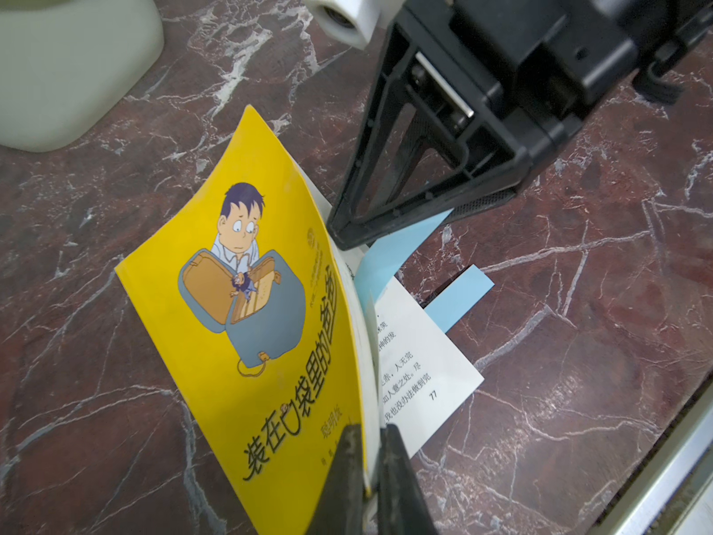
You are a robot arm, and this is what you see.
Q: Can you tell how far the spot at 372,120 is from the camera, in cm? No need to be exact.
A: 12 centimetres
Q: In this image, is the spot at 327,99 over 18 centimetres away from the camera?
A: yes
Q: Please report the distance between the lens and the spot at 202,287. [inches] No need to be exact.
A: 8 inches
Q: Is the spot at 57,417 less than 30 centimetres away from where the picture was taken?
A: yes
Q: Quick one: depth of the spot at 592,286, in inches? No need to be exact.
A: 8 inches
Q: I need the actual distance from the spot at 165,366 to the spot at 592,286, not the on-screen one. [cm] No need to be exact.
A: 29 centimetres
